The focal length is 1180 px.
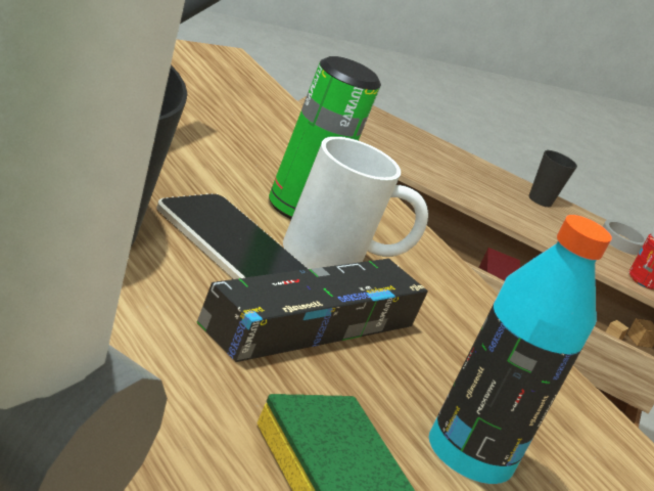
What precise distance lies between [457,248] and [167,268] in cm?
149.9

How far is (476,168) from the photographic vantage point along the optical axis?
241.1cm

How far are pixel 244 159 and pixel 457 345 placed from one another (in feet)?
0.922

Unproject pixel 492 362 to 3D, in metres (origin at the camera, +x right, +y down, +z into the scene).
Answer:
(0.102, 0.072, 0.729)

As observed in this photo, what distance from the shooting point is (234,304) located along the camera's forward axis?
0.771 meters

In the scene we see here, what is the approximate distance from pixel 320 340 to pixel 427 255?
0.747 feet

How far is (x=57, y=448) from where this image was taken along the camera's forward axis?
0.428 meters

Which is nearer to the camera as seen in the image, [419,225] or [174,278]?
[174,278]

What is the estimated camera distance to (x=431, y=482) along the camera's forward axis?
0.739 meters

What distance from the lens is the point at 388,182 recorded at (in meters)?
0.900

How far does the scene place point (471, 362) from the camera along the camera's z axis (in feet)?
2.446

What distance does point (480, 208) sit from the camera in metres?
2.229

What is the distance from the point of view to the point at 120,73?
0.361m

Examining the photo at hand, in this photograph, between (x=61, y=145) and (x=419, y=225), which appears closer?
(x=61, y=145)

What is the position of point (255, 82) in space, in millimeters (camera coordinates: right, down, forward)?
(-75, -171, 1246)

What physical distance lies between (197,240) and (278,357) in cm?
13.5

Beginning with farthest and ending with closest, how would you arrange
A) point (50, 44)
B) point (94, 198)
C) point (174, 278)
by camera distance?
point (174, 278)
point (94, 198)
point (50, 44)
